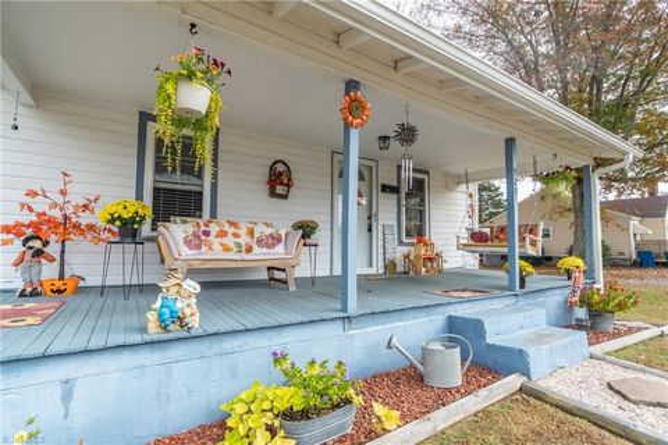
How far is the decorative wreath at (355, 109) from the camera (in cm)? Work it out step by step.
Opposite edges: (356, 90), (356, 129)
Physical size ≈ 32.6 cm
Apparent size = 129 - 90 = 39 px
Focal length ≈ 350 px
Depth = focal length · physical size / apparent size = 350 · 32.6 / 39 = 292.6 cm
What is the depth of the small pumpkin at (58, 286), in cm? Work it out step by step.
Opposite edges: (41, 285), (80, 282)
Physical size ≈ 39.4 cm
Apparent size = √((80 - 41)² + (285 - 282)²) = 39 px
Depth = focal length · physical size / apparent size = 350 · 39.4 / 39 = 353.6 cm
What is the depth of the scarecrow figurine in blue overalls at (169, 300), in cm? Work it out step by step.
Opposite edges: (170, 270), (167, 330)
Physical size ≈ 38.2 cm
Apparent size = √((170 - 167)² + (330 - 270)²) = 60 px
Depth = focal length · physical size / apparent size = 350 · 38.2 / 60 = 222.8 cm
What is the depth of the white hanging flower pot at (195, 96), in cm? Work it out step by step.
Opposite edges: (192, 81), (192, 119)
Physical size ≈ 24.8 cm
Apparent size = 119 - 81 = 38 px
Depth = focal length · physical size / apparent size = 350 · 24.8 / 38 = 228.4 cm
